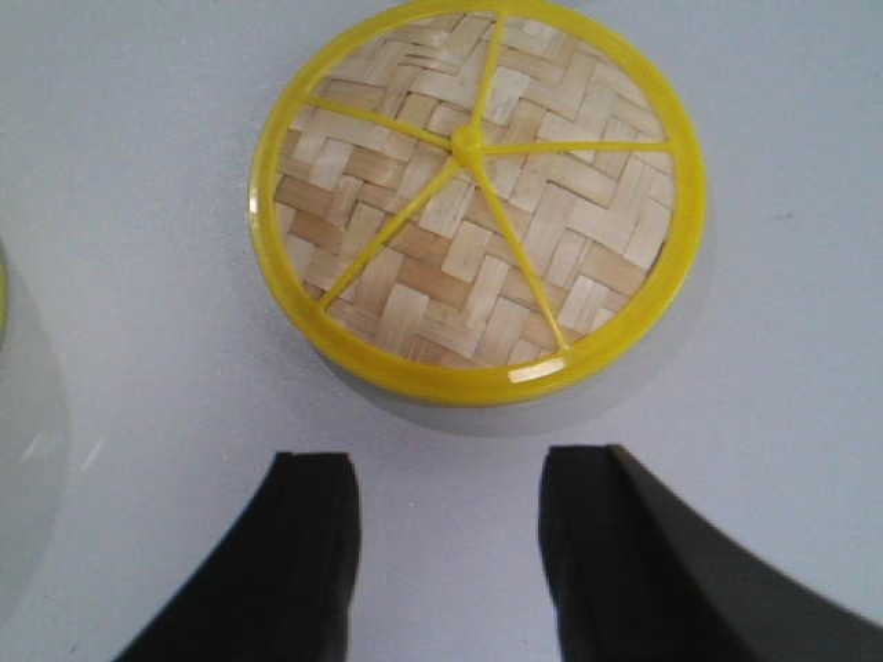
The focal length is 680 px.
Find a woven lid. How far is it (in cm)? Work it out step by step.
Location: (479, 185)
Edge pixels: (251, 202), (702, 202)
Apparent span = 702 − 251 = 451 px
Real span ≈ 22.0 cm
Depth = focal length × real span / apparent span = 680 × 22.0 / 451 = 33.2 cm
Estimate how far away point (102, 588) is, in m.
0.305
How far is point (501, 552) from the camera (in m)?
0.300
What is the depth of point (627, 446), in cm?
31.1
